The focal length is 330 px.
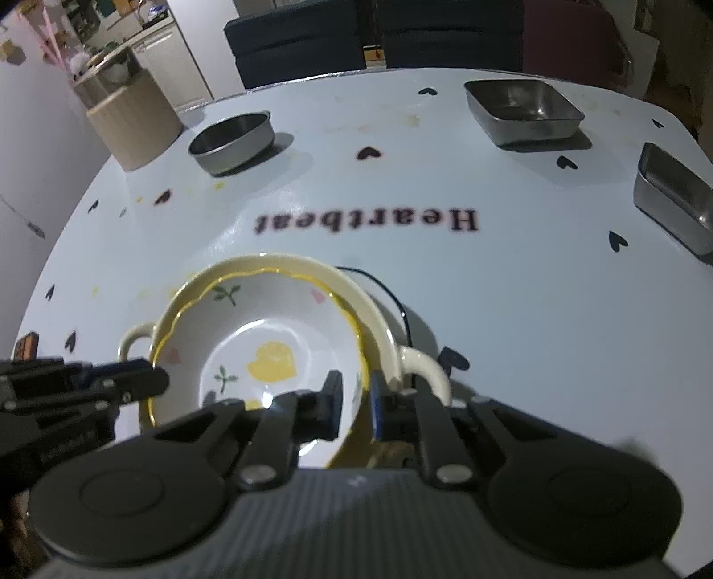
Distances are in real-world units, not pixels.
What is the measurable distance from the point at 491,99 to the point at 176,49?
2293 millimetres

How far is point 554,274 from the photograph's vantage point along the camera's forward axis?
0.25 meters

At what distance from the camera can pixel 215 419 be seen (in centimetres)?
7.6

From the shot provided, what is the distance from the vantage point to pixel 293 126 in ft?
1.37

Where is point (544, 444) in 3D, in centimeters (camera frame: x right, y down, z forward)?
(4.2, 3.2, 6.0)

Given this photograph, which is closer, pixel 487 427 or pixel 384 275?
pixel 487 427

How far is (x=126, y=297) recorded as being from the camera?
32.6 centimetres

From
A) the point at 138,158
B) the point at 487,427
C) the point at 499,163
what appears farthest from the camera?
the point at 138,158

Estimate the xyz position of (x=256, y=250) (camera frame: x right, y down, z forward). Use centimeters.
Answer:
(-10.0, -5.2, 31.7)

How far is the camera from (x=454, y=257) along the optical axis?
275 mm

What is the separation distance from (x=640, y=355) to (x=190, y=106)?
274.8 cm

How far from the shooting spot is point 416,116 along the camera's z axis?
382mm

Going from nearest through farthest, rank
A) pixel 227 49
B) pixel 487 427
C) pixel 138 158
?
pixel 487 427
pixel 138 158
pixel 227 49

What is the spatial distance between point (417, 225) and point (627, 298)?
0.21m

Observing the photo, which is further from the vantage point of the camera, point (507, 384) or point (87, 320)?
point (87, 320)

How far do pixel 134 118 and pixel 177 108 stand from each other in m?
2.19

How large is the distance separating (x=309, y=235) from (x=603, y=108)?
0.51 meters

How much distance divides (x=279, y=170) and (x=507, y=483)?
39.4cm

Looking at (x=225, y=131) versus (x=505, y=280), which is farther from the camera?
(x=225, y=131)

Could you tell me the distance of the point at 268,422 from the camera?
7.7cm

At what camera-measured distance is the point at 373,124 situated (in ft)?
1.27

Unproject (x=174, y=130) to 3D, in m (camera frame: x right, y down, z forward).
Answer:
(-0.331, -0.313, 0.476)

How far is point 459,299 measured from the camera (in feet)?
0.84
